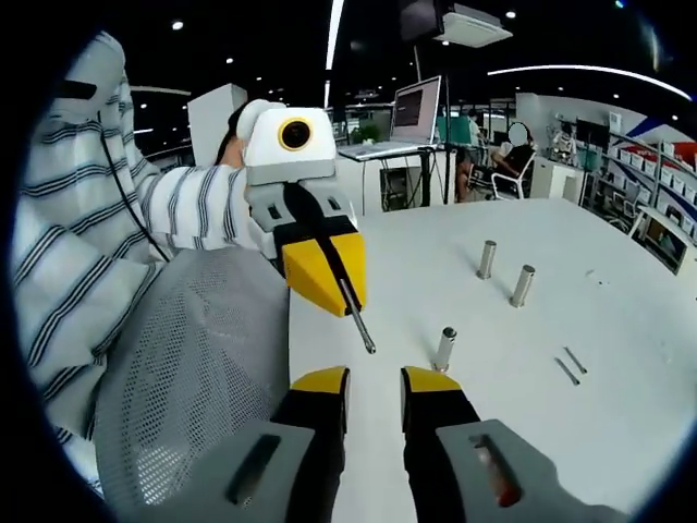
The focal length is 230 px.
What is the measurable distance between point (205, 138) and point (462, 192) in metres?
4.167

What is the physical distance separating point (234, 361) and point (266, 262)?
187mm

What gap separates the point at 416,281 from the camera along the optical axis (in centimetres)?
36.4

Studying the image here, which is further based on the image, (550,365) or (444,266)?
(444,266)

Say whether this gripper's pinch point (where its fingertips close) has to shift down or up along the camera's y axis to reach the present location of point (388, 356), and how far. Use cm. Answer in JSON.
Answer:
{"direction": "down", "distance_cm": 4.2}

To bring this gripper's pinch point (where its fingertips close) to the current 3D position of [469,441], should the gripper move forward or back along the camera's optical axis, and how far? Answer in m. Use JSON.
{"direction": "back", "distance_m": 0.080}

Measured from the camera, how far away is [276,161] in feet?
0.508

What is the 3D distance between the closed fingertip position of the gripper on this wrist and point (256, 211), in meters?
0.129

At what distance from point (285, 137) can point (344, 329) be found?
9.19 inches

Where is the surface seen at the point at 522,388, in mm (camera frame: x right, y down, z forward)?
(174, 134, 182)

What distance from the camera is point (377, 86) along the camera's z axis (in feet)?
13.258

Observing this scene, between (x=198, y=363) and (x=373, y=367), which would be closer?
(x=198, y=363)

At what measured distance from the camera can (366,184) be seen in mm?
1977

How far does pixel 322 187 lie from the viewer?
18.0 cm

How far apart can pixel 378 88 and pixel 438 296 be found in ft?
18.106

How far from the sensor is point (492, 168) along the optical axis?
1892 mm

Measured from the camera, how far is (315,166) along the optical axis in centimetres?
17.3

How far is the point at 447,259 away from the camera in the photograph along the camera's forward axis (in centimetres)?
40.7

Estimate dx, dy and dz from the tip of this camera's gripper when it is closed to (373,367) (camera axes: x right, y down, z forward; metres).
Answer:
(0.007, 0.051, 0.115)

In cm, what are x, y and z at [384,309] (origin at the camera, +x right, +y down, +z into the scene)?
(3.0, 6.1, 31.7)

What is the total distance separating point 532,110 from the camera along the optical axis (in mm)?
3381

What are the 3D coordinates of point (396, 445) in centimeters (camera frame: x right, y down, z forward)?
(3.1, 16.2, 16.2)

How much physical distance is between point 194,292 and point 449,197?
222.6cm

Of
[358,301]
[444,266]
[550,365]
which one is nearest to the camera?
[358,301]

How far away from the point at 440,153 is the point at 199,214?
2.072m

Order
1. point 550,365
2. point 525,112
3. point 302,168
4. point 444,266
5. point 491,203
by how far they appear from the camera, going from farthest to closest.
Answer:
point 525,112, point 491,203, point 444,266, point 550,365, point 302,168

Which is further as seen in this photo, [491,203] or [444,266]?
[491,203]
